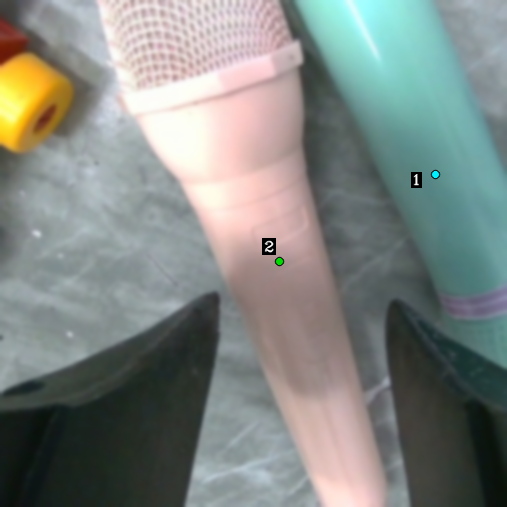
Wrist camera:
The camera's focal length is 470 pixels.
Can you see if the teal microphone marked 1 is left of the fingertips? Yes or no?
no
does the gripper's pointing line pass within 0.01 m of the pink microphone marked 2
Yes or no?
no
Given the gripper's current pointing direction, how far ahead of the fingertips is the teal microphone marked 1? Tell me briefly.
0.017 m in the pointing direction.
